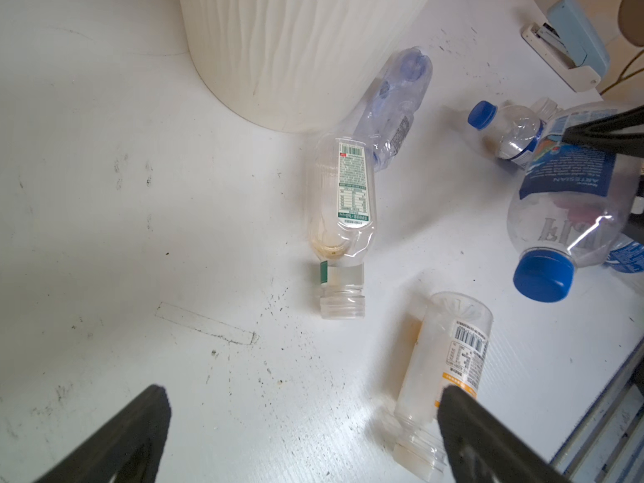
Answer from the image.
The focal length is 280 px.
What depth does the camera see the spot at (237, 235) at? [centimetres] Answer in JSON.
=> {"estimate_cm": 26.4}
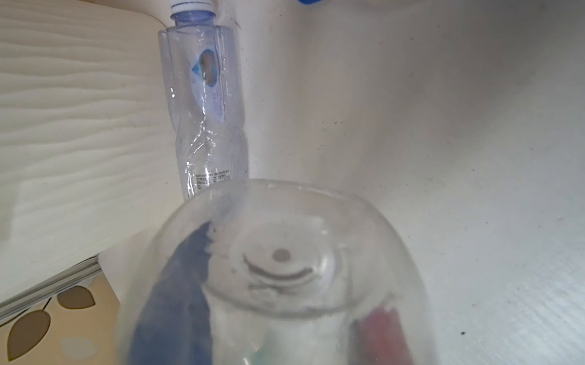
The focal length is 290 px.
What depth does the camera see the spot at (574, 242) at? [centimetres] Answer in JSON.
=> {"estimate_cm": 14.0}
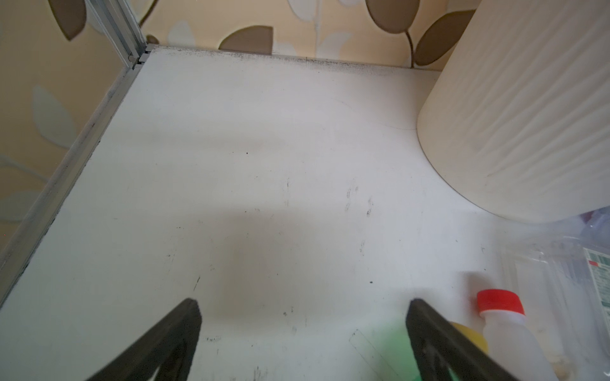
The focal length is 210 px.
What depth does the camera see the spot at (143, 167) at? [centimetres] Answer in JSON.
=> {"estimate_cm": 23.9}
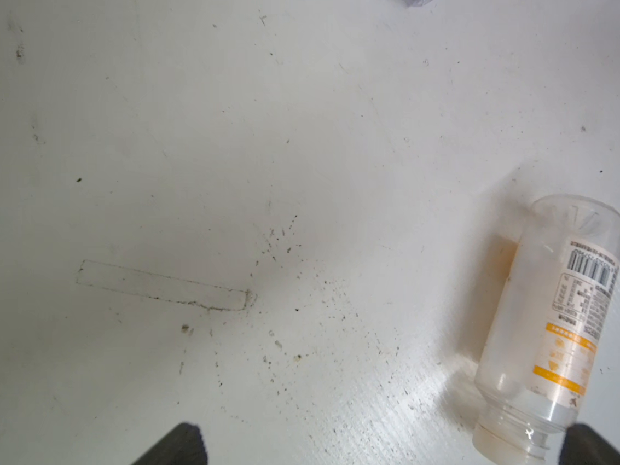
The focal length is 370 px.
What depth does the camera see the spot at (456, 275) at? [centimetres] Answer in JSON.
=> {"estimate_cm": 22.4}
